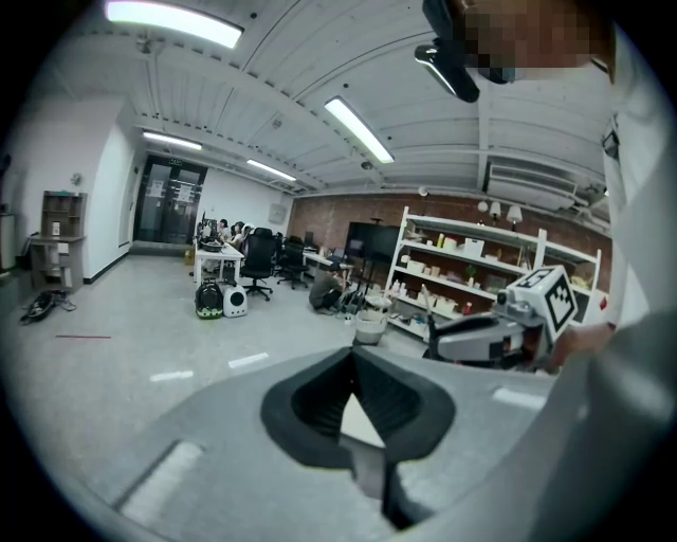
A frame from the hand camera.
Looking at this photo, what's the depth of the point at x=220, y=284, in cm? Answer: 253.5
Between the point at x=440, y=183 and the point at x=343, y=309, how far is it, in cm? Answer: 333.0
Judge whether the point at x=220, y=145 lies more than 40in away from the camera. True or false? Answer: true
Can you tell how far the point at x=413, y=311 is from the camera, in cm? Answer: 290.1
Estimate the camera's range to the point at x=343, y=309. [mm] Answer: 2970
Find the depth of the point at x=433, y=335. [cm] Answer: 18.7
